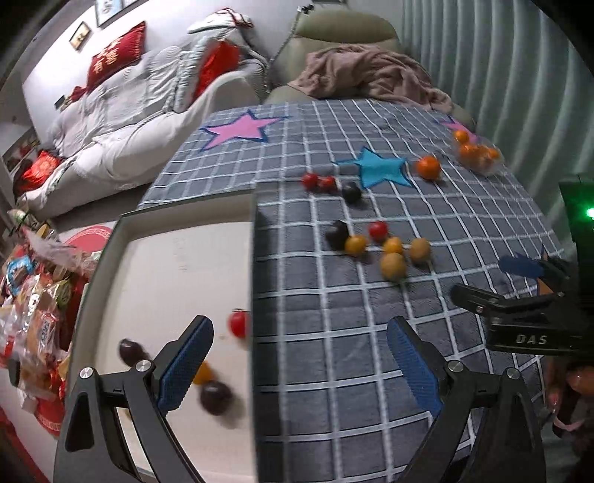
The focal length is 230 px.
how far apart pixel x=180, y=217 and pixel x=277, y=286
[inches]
6.4 inches.
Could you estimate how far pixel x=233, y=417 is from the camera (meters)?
0.140 meters.
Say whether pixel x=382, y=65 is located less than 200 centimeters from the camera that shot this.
Yes.
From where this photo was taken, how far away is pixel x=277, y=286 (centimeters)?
21.2 centimeters.
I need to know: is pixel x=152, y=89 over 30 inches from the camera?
Yes.
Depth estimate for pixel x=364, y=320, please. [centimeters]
18.7 centimeters.
